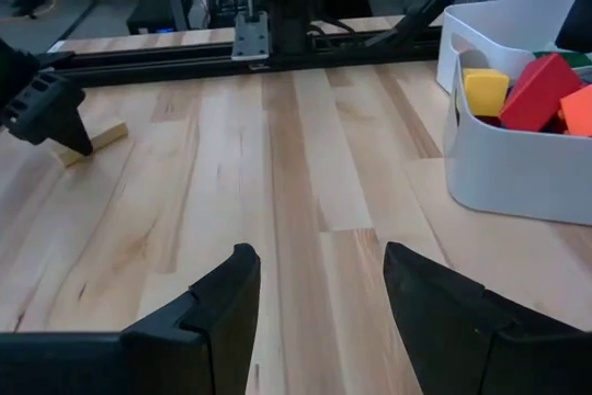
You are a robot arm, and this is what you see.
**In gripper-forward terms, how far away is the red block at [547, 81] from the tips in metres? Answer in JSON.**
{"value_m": 0.162}

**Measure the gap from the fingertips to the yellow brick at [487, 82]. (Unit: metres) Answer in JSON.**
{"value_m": 0.254}

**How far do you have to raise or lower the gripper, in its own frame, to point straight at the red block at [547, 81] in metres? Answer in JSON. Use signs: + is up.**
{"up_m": 0.050}

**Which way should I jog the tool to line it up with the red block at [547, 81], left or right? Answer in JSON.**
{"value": "right"}

